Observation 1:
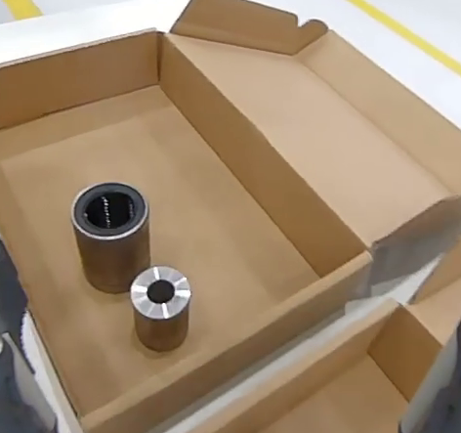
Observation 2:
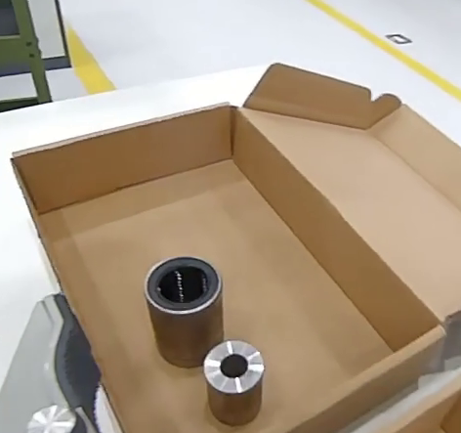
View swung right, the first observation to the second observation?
no

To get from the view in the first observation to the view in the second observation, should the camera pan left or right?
left

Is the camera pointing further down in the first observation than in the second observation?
yes

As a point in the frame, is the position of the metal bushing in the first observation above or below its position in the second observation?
above

